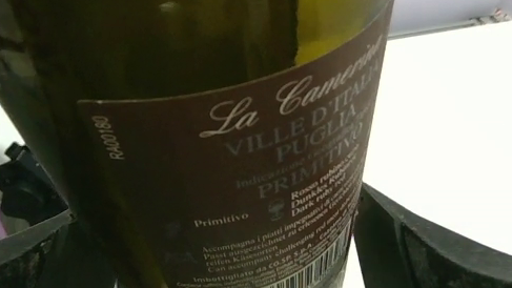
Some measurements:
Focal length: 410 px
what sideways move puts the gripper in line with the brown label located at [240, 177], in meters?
0.003 right

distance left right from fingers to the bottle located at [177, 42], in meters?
0.004 left

